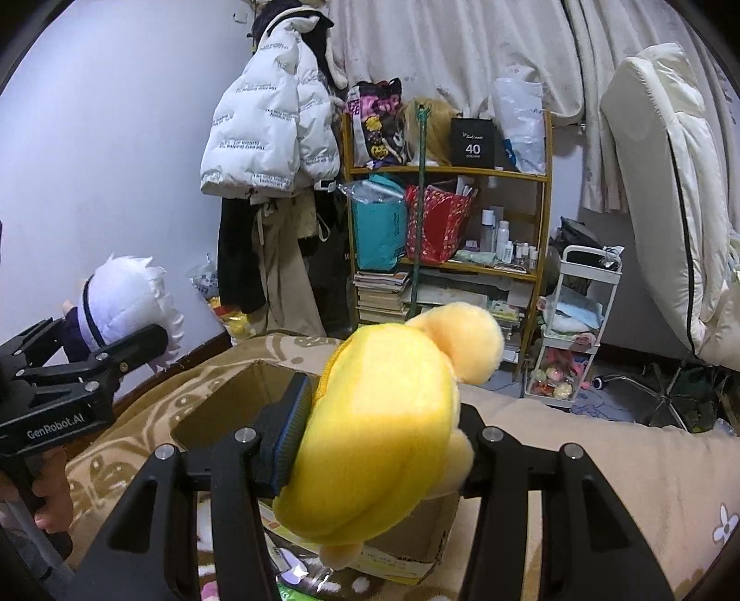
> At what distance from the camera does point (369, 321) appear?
Point (369, 321) sits about 1146 mm away.
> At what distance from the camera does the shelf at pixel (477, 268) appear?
The shelf at pixel (477, 268) sits about 887 mm away.
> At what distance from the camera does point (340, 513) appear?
Point (340, 513) sits about 62 mm away.
